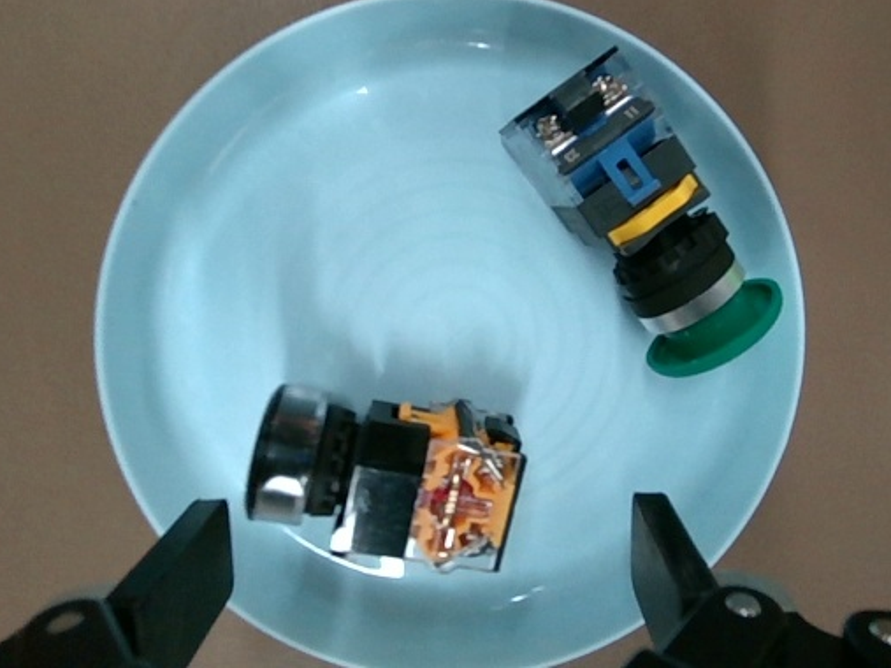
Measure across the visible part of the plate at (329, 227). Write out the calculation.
Real span ≈ 18.2 cm
Opposite edges: (97, 328), (802, 328)
Apparent span = 802 − 97 = 705 px
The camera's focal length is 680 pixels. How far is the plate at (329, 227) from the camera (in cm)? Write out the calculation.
Distance from the camera = focal length × real span ÷ apparent span = 680 × 18.2 ÷ 705 = 17.6 cm
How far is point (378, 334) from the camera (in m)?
0.194
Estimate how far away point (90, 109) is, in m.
0.186
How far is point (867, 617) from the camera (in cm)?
10.0
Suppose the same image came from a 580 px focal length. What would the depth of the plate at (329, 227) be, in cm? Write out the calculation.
Distance from the camera = focal length × real span ÷ apparent span = 580 × 18.2 ÷ 705 = 15.0 cm
